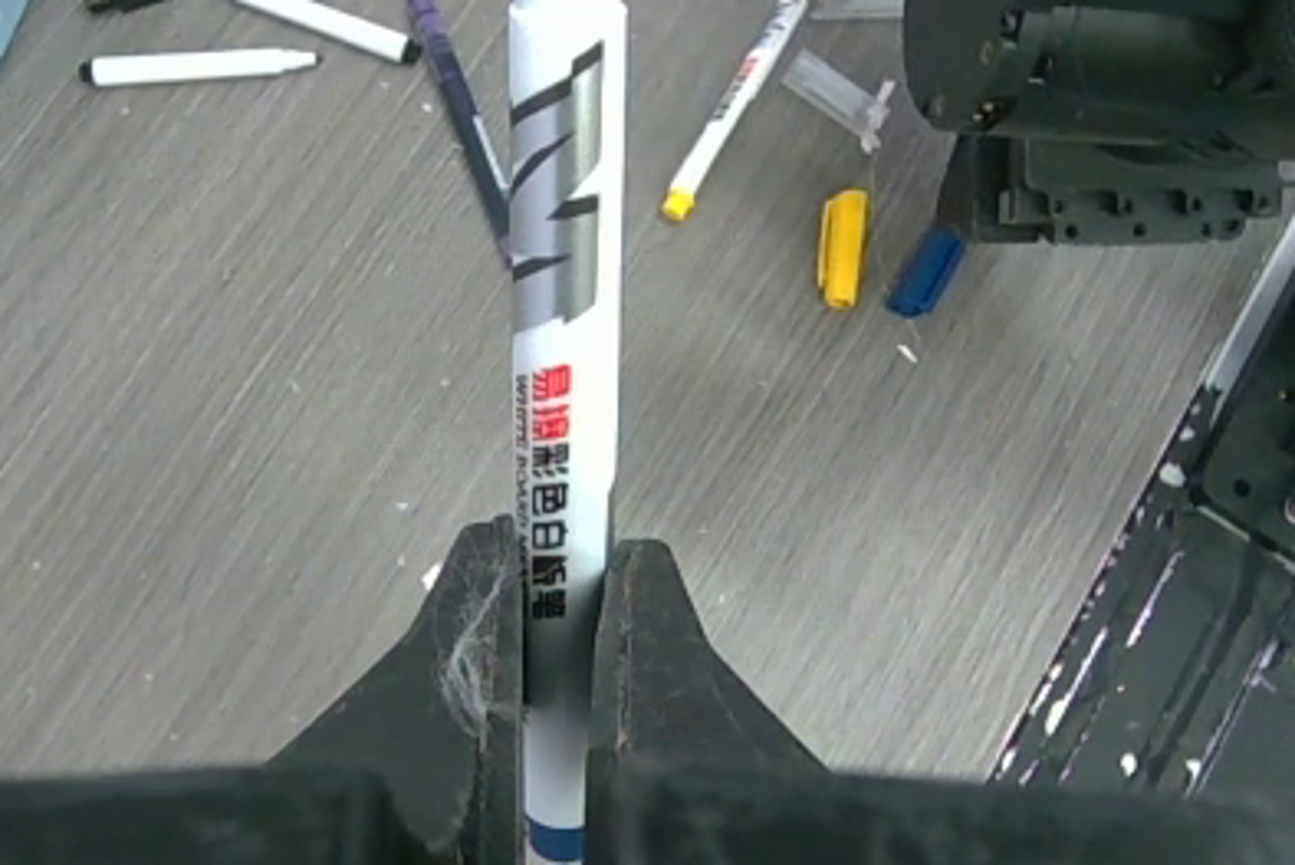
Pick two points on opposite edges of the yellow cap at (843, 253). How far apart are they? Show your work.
Actual span ≈ 4.2 cm
Edge pixels: (843, 192), (843, 307)
Span in the image = 307 − 192 = 115 px
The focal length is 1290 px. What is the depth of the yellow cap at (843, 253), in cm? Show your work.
Depth = focal length × actual span / span in the image = 1290 × 4.2 / 115 = 47.1 cm
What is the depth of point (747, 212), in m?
0.467
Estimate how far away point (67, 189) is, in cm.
45.2
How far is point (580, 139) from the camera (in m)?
0.110
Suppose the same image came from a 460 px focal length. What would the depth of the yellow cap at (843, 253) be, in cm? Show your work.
Depth = focal length × actual span / span in the image = 460 × 4.2 / 115 = 16.8 cm
